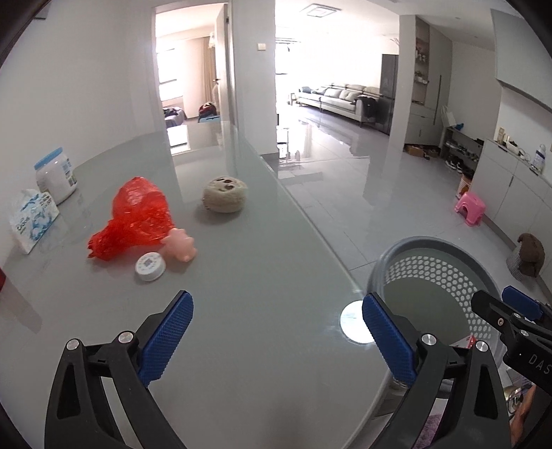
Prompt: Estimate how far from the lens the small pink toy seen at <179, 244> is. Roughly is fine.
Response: Maybe 24 cm.

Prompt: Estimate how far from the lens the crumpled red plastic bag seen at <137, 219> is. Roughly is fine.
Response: Maybe 24 cm.

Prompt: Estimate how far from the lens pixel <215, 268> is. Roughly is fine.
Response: Maybe 24 cm.

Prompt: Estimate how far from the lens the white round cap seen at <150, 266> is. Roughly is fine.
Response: Maybe 23 cm.

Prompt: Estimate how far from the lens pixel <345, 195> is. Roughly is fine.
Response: Maybe 181 cm.

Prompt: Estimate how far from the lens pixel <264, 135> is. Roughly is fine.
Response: Maybe 228 cm.

